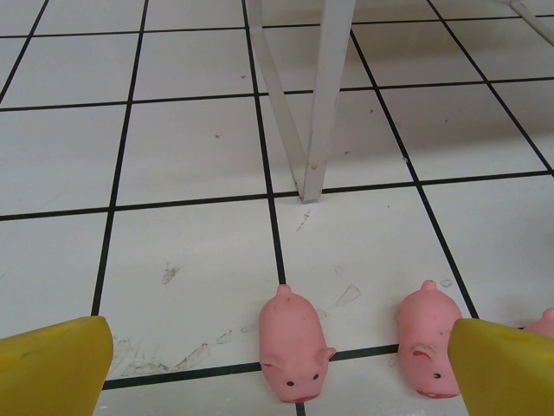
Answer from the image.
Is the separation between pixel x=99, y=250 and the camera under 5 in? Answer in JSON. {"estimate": false}
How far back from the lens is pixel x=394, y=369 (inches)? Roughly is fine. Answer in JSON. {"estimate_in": 7}
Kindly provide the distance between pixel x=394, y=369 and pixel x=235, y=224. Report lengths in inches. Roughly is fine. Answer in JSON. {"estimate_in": 5}
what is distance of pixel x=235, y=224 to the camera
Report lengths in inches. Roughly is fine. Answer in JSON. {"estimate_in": 8}
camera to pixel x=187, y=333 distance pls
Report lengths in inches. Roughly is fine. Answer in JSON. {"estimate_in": 7}
